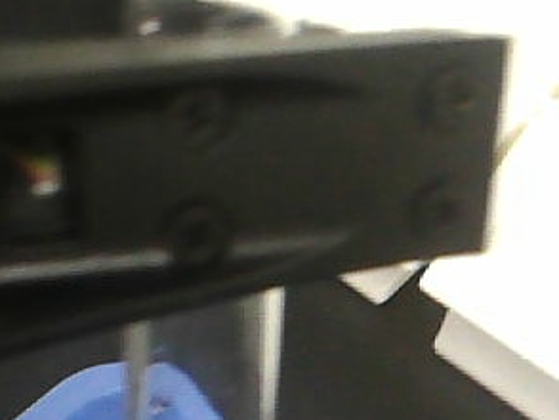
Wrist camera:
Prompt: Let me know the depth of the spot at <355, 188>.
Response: 8.4 centimeters

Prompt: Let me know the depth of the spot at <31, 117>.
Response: 7.0 centimeters

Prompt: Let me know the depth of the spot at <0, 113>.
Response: 6.8 centimeters

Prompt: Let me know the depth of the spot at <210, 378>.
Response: 10.7 centimeters

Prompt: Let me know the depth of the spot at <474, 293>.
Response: 40.6 centimeters

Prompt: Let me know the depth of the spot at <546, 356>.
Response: 40.6 centimeters

